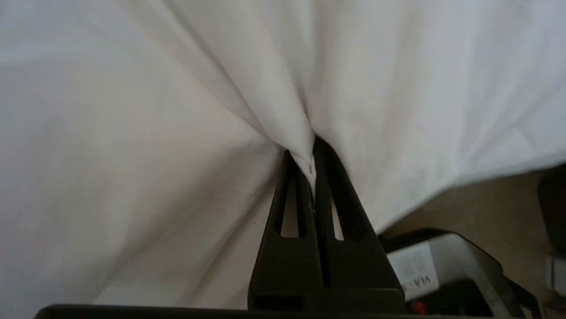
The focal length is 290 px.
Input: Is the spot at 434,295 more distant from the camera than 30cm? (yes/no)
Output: Yes
